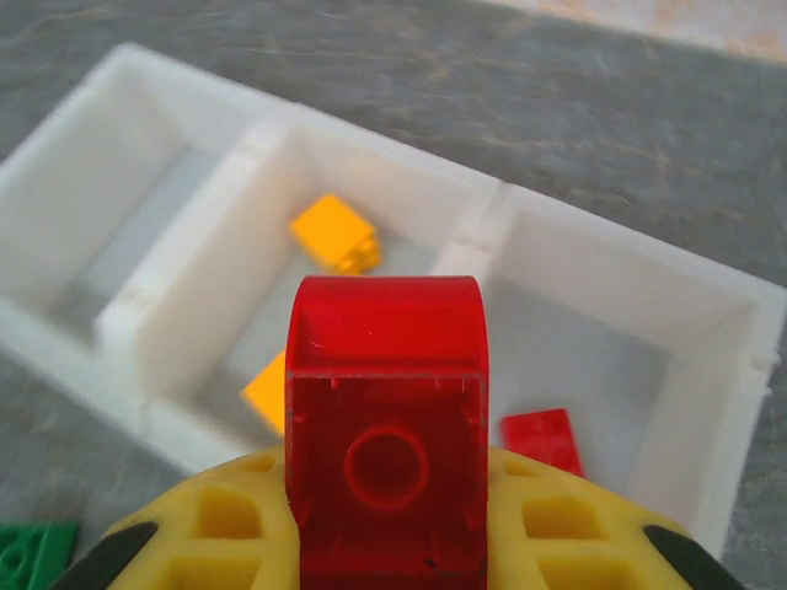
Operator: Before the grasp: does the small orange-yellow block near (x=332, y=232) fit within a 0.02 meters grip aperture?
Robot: no
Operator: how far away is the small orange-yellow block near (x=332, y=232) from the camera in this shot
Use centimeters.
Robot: I'd say 26.6 centimeters.
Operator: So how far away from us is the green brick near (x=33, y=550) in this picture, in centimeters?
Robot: Roughly 22.8 centimeters from the viewpoint.
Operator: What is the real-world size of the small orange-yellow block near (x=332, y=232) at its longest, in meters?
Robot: I'd put the small orange-yellow block near (x=332, y=232) at 0.049 meters.
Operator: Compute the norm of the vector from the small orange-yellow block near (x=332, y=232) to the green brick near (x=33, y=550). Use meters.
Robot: Roughly 0.212 meters in a straight line.
